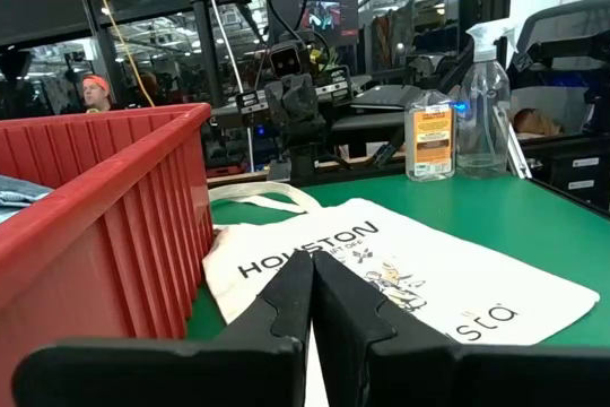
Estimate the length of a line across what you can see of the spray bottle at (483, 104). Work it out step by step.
Physical span ≈ 25.4 cm
Opposite edges: (479, 176), (489, 21)
Span in pixels = √((489 - 479)² + (176 - 21)²) = 155 px
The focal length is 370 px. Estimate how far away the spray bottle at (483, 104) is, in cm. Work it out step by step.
Distance from the camera = focal length · physical span / span in pixels = 370 · 25.4 / 155 = 60.6 cm
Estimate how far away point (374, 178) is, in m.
0.742
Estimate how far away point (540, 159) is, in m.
0.709
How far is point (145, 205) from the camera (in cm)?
27.7
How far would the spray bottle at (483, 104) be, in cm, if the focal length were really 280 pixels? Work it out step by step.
Distance from the camera = focal length · physical span / span in pixels = 280 · 25.4 / 155 = 45.9 cm
